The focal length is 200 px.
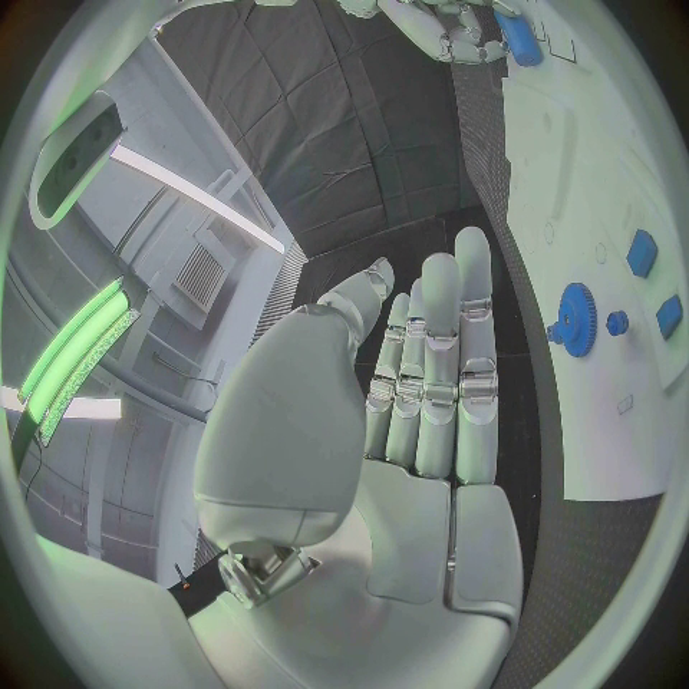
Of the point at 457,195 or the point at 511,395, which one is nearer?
the point at 511,395

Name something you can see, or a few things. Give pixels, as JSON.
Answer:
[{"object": "gear", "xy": [574, 310]}]

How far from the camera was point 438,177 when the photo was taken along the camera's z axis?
2.605 feet

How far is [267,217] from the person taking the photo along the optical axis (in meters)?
2.08

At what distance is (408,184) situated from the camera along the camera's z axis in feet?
2.83

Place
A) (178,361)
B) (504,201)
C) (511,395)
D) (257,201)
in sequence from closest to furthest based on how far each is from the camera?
(504,201)
(511,395)
(178,361)
(257,201)

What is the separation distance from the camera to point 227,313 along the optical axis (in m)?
1.83

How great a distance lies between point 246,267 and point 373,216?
1.65 metres

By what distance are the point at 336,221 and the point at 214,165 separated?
192.8cm

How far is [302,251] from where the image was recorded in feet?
4.66

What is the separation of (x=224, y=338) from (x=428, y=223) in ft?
6.15

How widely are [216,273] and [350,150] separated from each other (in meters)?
1.65

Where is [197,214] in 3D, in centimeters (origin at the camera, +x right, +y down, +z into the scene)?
(-135.4, -95.0, 129.8)

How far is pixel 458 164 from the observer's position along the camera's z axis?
2.340 feet

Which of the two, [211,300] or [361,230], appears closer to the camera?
[361,230]

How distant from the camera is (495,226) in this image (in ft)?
1.12

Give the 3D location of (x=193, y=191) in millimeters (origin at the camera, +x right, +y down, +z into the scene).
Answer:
(-1054, -845, 922)

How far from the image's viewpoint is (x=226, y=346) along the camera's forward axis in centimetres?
163.2
